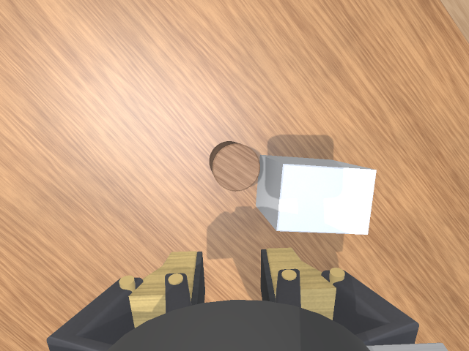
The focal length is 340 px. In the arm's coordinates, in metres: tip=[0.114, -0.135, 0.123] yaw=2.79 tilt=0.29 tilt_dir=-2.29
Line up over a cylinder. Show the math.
Cylinder: pixel (234, 166)
Where the gripper would land: (209, 191)
Error right in the image ≈ 0.016 m
Error up in the image ≈ 0.026 m
Image right, in the arm's axes = (cos(yaw), sin(yaw)) = (cos(2.79), sin(2.79)) = (-0.939, 0.344)
Image up, in the arm's axes = (-sin(yaw), cos(yaw)) = (-0.344, -0.939)
Move = error right × image right + error up × image up = 0.016 × (-0.939, 0.344) + 0.026 × (-0.344, -0.939) = (-0.024, -0.019) m
New position = tip + move = (0.114, -0.135) + (-0.024, -0.019) = (0.090, -0.154) m
Length of the move = √((-0.024)² + (-0.019)²) = 0.031 m
Lined up already (within 0.02 m)? 0.031 ≥ 0.02, so no
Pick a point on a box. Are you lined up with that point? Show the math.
Box: pixel (315, 194)
Where the gripper would land: (209, 191)
Error right in the image ≈ 0.064 m
Error up in the image ≈ 0.008 m
Image right, in the arm's axes = (cos(yaw), sin(yaw)) = (cos(2.79), sin(2.79)) = (-0.939, 0.344)
Image up, in the arm's axes = (-sin(yaw), cos(yaw)) = (-0.344, -0.939)
Move = error right × image right + error up × image up = 0.064 × (-0.939, 0.344) + 0.008 × (-0.344, -0.939) = (-0.063, 0.015) m
New position = tip + move = (0.114, -0.135) + (-0.063, 0.015) = (0.051, -0.120) m
Length of the move = √((-0.063)² + 0.015²) = 0.065 m
Lined up (within 0.02 m)? 0.065 ≥ 0.02, so no
